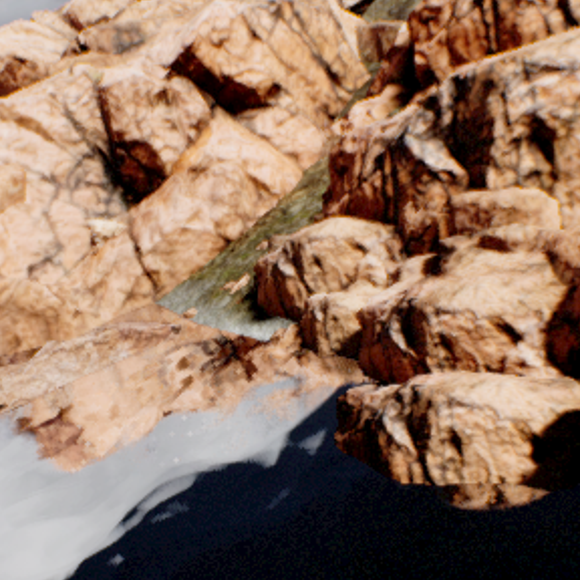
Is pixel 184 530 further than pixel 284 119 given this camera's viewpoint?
No

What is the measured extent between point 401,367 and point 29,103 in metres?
49.7

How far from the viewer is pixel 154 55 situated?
65.2 metres

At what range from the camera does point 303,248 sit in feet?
112

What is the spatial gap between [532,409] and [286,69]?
170 feet

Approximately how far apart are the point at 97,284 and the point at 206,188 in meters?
12.1

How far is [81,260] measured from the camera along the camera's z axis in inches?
2255

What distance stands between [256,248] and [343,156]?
10.9 meters

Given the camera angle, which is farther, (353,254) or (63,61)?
(63,61)

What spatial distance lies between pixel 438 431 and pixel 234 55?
167 feet

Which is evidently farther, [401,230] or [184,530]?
[401,230]

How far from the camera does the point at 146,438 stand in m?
26.3

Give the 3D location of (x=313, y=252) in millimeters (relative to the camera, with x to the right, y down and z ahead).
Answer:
(990, -1683, 33617)

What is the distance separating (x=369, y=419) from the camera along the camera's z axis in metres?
20.2

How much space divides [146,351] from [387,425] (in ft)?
74.7

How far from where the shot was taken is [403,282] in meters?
29.4

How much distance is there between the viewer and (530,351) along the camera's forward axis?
21.3 m

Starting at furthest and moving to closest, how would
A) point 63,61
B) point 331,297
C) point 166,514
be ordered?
point 63,61 → point 331,297 → point 166,514

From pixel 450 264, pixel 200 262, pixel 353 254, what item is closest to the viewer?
pixel 450 264

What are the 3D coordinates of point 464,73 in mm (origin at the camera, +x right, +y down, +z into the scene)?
(7399, -9224, 31982)

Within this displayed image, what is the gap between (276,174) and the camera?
5732cm

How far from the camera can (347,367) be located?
91.1ft

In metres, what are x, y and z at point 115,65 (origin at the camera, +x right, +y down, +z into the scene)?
(-17.59, -21.80, 66.65)
